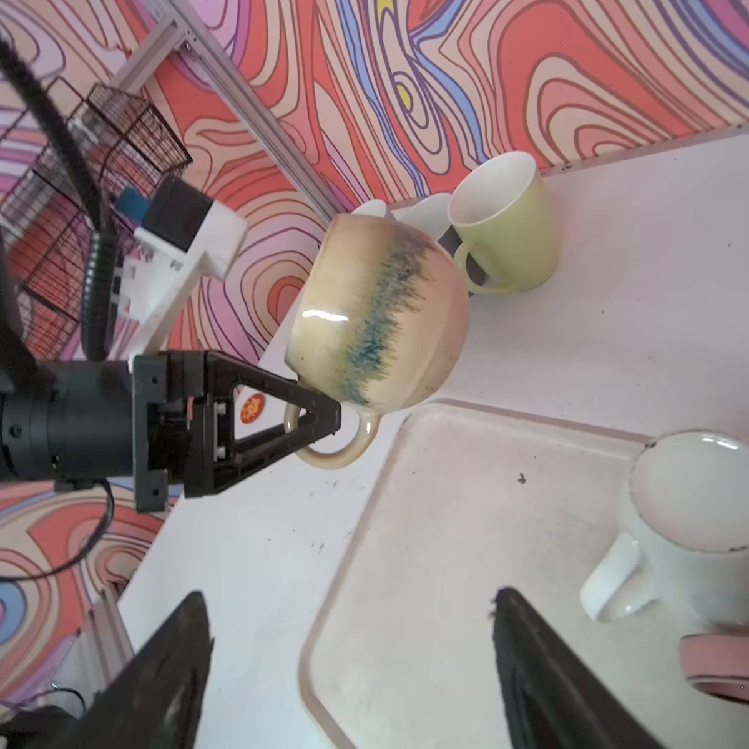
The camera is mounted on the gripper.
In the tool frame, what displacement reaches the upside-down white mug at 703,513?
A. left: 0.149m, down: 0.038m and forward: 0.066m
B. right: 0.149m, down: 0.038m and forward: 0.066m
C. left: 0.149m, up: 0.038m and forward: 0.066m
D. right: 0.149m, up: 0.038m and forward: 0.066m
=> B. right: 0.149m, down: 0.038m and forward: 0.066m
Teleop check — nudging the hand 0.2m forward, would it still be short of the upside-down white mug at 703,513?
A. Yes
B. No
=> B. No
